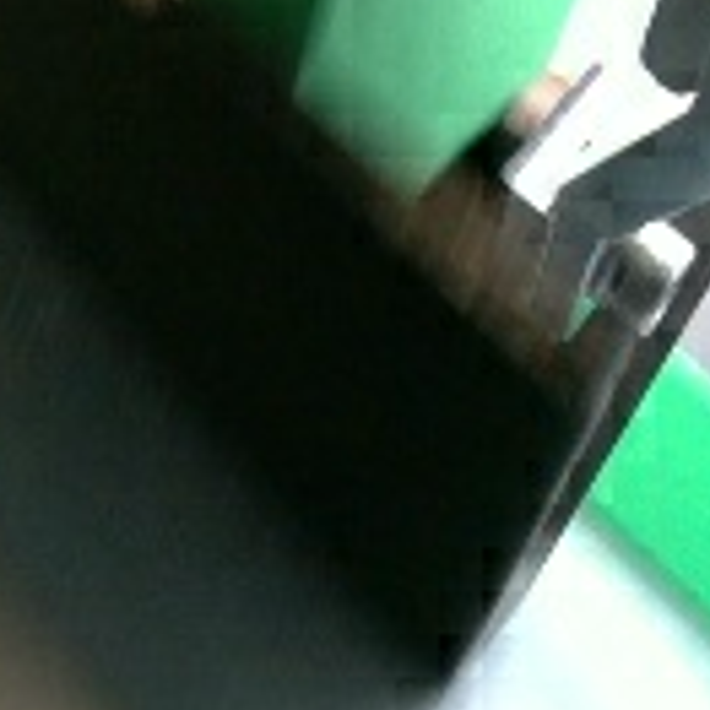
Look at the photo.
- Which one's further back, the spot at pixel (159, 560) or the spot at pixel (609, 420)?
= spot at pixel (609, 420)
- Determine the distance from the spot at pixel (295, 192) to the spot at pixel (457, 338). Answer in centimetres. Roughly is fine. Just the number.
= 2
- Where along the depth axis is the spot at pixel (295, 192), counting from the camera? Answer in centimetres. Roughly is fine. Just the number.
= 9
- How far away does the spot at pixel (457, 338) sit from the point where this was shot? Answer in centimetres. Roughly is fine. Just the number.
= 8
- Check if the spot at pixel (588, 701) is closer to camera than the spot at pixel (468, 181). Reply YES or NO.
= YES
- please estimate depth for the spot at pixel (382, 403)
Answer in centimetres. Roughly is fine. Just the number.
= 9
